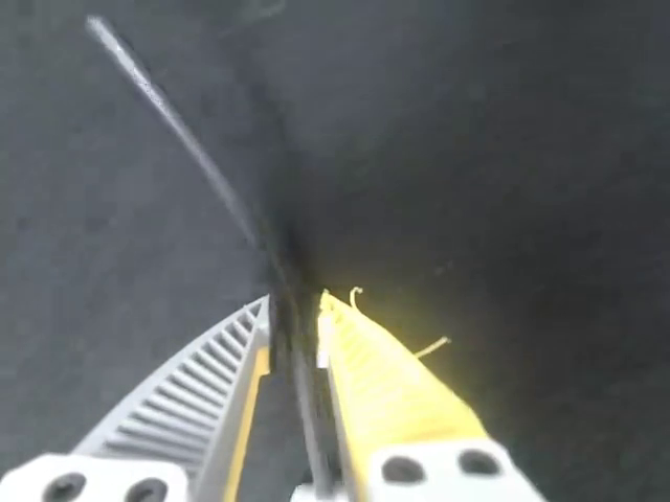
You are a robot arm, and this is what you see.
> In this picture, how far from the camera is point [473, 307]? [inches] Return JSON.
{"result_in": 5}
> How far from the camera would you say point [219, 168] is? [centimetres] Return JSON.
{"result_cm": 12}
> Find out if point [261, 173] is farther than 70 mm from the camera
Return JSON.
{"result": true}
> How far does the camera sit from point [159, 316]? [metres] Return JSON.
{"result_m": 0.13}
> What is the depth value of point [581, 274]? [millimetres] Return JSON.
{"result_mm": 133}
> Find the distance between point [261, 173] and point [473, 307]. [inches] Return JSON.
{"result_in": 3}
